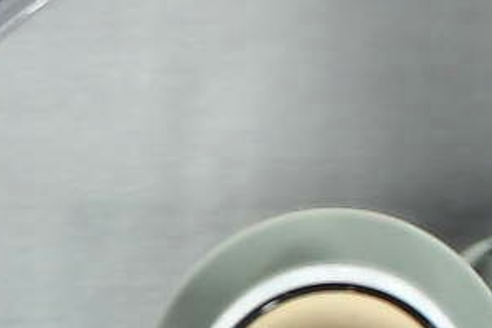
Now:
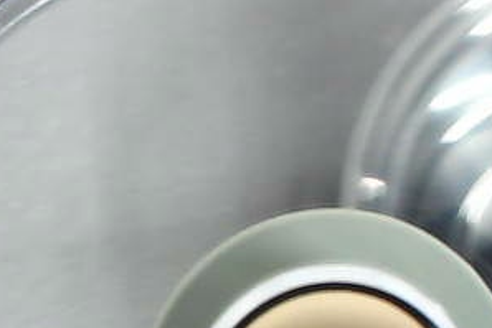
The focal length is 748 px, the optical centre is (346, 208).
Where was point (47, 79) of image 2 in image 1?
[219, 43]
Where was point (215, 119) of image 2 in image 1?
[376, 102]
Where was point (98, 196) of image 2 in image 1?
[254, 163]
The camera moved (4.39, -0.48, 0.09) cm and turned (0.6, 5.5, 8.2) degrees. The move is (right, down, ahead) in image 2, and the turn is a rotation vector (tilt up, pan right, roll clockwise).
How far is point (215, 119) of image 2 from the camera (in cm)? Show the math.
Match in image 1: (376, 102)
Lens distortion: small
With the camera's turn undone = (376, 102) rotated by (-0.6, -5.5, -8.2) degrees = (290, 112)
Disparity in x = 290 - 215 = 75 px
Pixels from centre = 290 - 346 = -56 px
Depth = (focal length * move right - pixels from centre * move ahead) / disparity = (748 * 4.39 - (-56) * 0.09) / 75 = (3283.72 - (-5.04)) / 75 = 3288.76 / 75 = 43.9 cm
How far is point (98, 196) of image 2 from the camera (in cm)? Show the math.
Match in image 1: (254, 163)
Lens distortion: small
With the camera's turn undone = (254, 163) rotated by (-0.6, -5.5, -8.2) degrees = (175, 189)
Disparity in x = 175 - 98 = 77 px
Pixels from centre = 175 - 346 = -171 px
Depth = (focal length * move right - pixels from centre * move ahead) / disparity = (748 * 4.39 - (-171) * 0.09) / 77 = (3283.72 - (-15.39)) / 77 = 3299.11 / 77 = 42.8 cm
